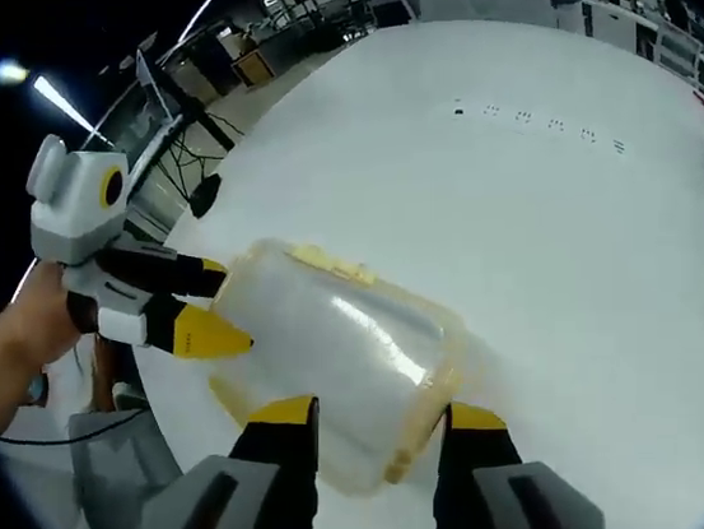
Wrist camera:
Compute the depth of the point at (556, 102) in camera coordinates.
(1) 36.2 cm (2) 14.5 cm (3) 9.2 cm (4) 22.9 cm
4
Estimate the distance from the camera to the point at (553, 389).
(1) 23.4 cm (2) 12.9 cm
2
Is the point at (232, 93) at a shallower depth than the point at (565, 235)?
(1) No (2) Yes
1
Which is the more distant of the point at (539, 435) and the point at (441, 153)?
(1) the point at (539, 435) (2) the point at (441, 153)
2
